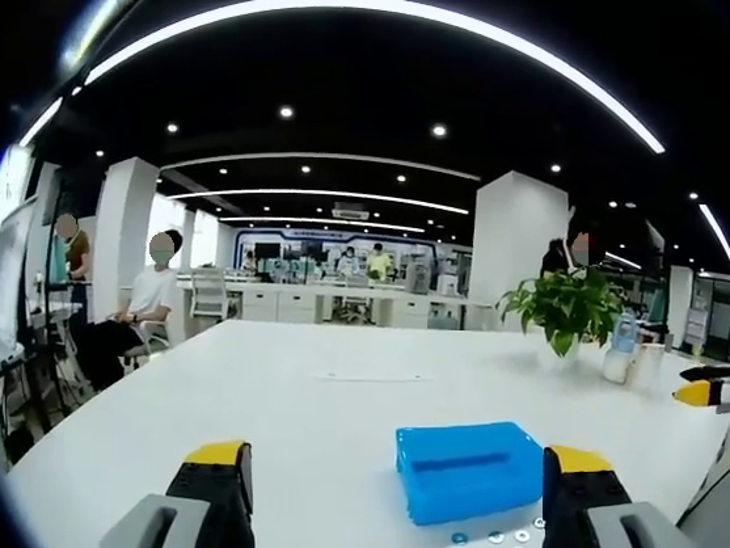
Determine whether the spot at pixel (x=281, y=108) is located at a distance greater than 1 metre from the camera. yep
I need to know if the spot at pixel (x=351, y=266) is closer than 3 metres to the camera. nope
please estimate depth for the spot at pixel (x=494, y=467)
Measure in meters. 0.26 metres
